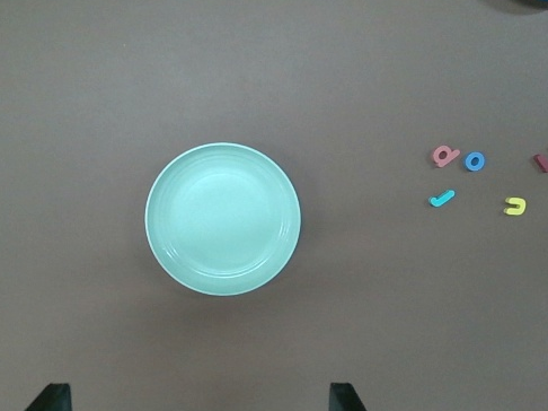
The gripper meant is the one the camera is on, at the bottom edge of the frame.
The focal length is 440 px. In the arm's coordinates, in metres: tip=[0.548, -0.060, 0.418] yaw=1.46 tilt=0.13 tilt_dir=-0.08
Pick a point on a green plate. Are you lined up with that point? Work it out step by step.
Green plate: at (221, 208)
Going straight down, the gripper lands at: (219, 207)
Gap right in the image ≈ 0.002 m
Gap up in the image ≈ -0.002 m
Image right, in the arm's axes = (cos(yaw), sin(yaw)) = (cos(1.46), sin(1.46)) = (0.111, 0.994)
Image up, in the arm's axes = (-sin(yaw), cos(yaw)) = (-0.994, 0.111)
Move = gap right × image right + gap up × image up = 0.002 × (0.111, 0.994) + (-0.002) × (-0.994, 0.111) = (0.002, 0.002) m
Goal = tip + move = (0.548, -0.060) + (0.002, 0.002) = (0.550, -0.058) m
Length of the move = √(0.002² + 0.002²) = 0.003 m
Lined up (within 0.02 m)? 0.003 < 0.02, so yes
